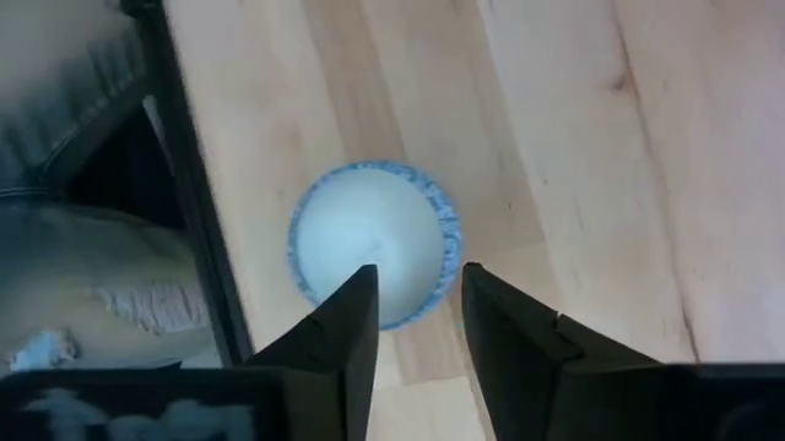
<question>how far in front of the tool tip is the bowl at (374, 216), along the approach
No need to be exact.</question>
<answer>4 centimeters</answer>
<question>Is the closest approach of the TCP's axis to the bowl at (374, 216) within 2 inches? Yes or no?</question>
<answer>yes</answer>
